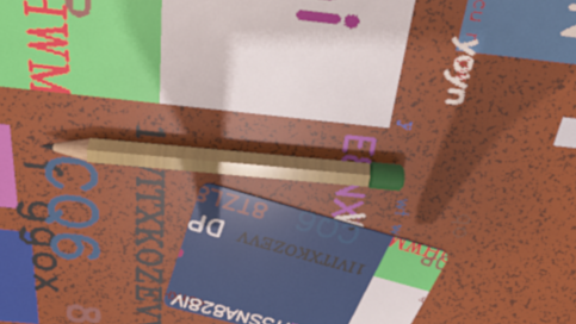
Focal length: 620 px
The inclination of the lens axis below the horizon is 59 deg.
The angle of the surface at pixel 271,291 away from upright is 90 deg.
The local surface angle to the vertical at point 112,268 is 90 deg.
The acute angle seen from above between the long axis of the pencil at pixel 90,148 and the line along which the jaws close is 6 deg.
